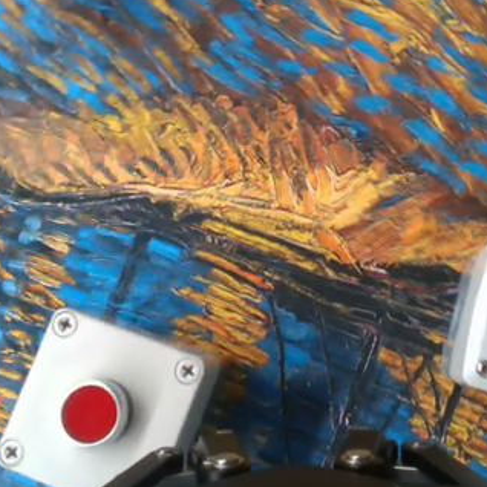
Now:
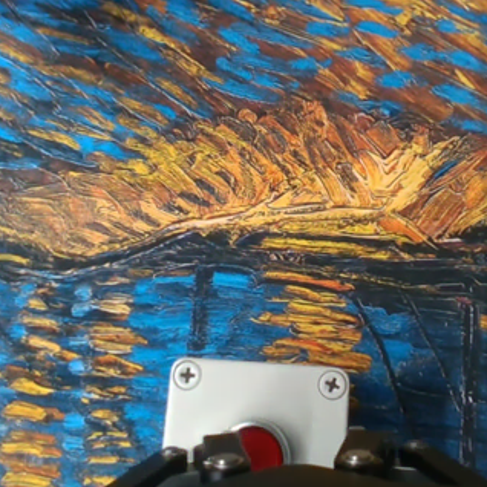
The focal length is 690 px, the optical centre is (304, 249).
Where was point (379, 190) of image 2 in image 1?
[324, 204]
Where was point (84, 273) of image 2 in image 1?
[39, 206]
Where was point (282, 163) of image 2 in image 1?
[243, 154]
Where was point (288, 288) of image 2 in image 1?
[213, 271]
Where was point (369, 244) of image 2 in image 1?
[300, 252]
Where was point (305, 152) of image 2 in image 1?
[267, 149]
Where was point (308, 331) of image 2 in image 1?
[219, 315]
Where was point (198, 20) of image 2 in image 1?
[205, 0]
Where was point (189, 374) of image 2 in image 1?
[67, 324]
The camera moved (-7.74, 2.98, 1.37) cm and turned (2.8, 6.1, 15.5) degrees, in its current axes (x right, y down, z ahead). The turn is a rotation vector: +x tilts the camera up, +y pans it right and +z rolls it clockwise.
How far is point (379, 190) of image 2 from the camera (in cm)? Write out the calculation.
Match in image 1: (324, 204)
Lens distortion: small
Without the rotation = (324, 204) rotated by (-2.8, -6.1, -15.5) degrees = (243, 243)
Disparity in x = 243 - 379 = -136 px
Pixels from centre = 243 - 304 = -61 px
Depth = (focal length · move right - pixels from centre · move ahead) / disparity = (690 · (-7.74) - (-61) · 1.37) / (-136) = (-5340.6 - (-83.57)) / (-136) = -5257.03 / (-136) = 38.7 cm
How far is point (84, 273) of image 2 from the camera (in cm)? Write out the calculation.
Match in image 1: (39, 206)
Lens distortion: small
Without the rotation = (39, 206) rotated by (-2.8, -6.1, -15.5) degrees = (-46, 324)
Disparity in x = -46 - 84 = -130 px
Pixels from centre = -46 - 304 = -350 px
Depth = (focal length · move right - pixels from centre · move ahead) / disparity = (690 · (-7.74) - (-350) · 1.37) / (-130) = (-5340.6 - (-479.5)) / (-130) = -4861.1 / (-130) = 37.4 cm
